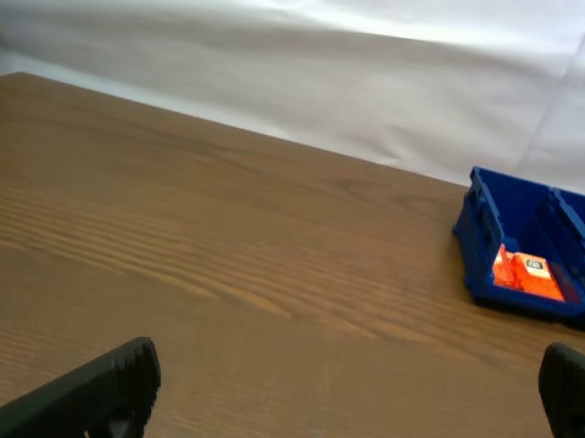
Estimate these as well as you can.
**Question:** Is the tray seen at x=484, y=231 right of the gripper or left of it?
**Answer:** Right.

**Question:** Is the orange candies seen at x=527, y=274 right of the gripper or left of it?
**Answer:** Right.

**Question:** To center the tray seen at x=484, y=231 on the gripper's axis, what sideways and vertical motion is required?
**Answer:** Right by 0.12 m, down by 0.11 m.

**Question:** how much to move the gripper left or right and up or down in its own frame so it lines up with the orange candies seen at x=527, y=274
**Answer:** Right by 0.17 m, down by 0.15 m.

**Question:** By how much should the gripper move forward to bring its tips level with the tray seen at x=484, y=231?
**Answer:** ~0.28 m.

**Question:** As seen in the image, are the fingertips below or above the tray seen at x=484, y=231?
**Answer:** Below.

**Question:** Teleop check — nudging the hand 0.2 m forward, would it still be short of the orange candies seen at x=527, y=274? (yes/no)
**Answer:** Yes.

